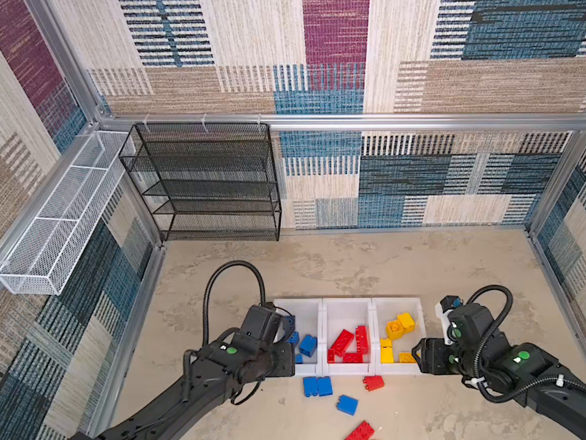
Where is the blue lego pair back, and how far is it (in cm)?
(320, 386), 89.9 cm
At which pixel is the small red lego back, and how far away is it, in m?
(372, 383), 0.907 m
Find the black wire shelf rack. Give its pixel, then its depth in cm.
(199, 181), 111.5 cm
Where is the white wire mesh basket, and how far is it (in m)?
(43, 260), 0.713 m
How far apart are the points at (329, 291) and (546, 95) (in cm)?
72.2
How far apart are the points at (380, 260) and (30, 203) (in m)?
0.83
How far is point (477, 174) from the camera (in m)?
1.12
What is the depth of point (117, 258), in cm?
104.7
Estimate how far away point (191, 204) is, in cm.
115.6
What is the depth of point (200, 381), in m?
0.54
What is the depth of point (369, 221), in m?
1.26
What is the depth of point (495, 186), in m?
1.15
